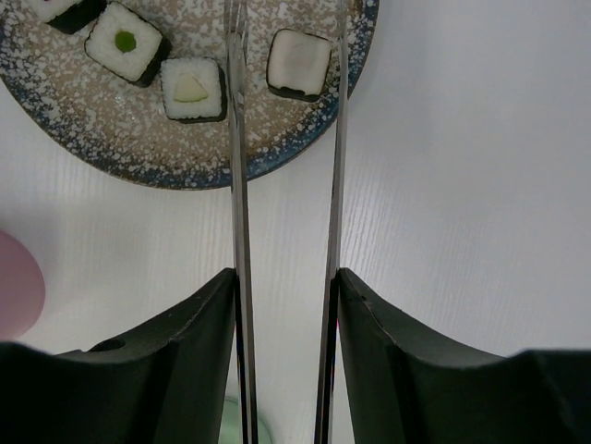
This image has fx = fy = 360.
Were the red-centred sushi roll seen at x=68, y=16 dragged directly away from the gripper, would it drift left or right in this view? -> Left.
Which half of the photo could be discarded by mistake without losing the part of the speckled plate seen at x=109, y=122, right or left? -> Right.
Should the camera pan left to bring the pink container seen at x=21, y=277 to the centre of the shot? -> Yes.
